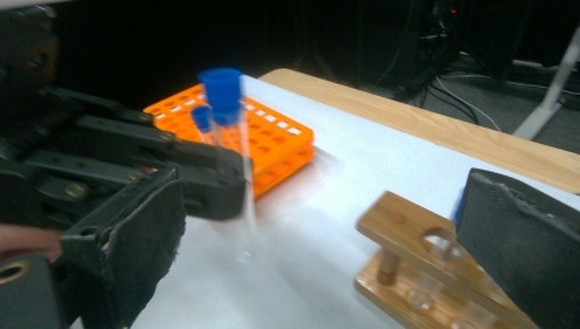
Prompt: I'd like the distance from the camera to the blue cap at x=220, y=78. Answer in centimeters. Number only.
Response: 11.3

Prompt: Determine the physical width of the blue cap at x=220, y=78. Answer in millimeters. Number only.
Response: 14

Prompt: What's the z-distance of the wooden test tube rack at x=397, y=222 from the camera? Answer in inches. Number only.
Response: 7.0

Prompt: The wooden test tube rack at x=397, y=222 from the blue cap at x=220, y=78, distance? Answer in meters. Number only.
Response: 0.130

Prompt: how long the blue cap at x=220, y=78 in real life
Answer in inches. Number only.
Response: 0.8

